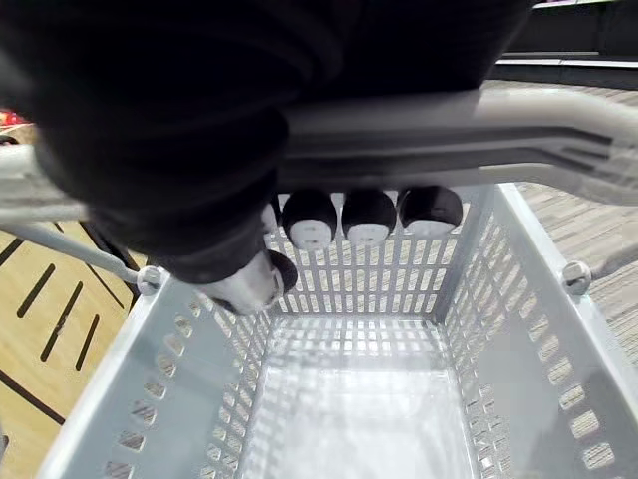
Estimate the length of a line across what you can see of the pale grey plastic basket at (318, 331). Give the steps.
Real size ≈ 24.1 cm
Edge pixels: (122, 331), (609, 331)
Size in the image = 609 − 122 = 487 px
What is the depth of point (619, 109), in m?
0.060
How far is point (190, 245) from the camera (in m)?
0.061
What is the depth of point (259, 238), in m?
0.074
